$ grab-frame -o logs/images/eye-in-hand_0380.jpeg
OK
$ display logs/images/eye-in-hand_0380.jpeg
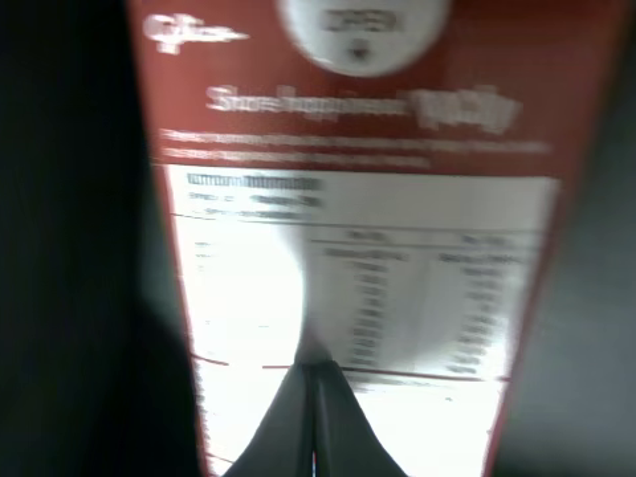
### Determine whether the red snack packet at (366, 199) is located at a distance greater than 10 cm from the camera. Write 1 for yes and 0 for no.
0

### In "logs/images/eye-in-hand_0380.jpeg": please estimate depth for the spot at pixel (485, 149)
about 8 cm

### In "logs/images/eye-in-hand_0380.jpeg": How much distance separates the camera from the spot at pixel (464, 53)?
about 7 cm

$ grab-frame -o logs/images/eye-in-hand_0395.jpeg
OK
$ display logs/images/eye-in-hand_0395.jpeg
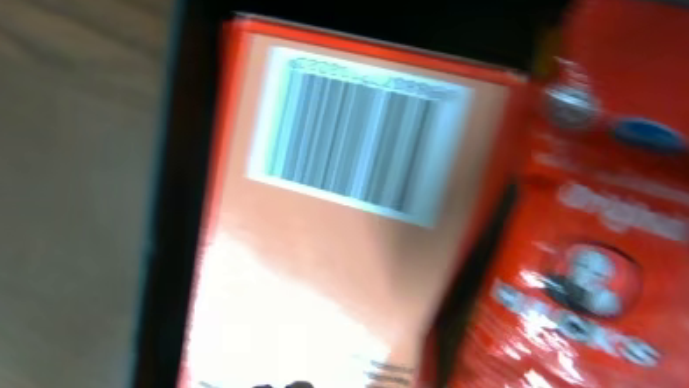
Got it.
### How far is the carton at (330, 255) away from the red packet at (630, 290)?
about 6 cm

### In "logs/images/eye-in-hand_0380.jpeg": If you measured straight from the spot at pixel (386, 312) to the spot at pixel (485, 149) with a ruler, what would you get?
about 4 cm

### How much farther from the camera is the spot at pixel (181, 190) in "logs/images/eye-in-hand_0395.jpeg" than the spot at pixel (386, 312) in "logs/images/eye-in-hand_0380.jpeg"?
5 cm

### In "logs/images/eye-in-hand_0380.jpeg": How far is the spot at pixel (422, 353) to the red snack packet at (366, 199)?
about 4 cm

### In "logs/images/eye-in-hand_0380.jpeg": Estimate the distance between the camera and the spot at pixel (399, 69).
about 7 cm

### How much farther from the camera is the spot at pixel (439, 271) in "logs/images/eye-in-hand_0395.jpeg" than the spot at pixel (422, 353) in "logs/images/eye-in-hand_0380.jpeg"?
3 cm

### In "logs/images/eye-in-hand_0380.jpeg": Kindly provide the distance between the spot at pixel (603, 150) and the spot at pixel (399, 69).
about 6 cm

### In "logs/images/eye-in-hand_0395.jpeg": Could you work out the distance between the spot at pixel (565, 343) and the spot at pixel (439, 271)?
about 3 cm

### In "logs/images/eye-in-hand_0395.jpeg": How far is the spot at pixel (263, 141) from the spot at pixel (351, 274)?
about 4 cm

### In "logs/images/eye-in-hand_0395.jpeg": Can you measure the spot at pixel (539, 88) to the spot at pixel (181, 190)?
about 9 cm

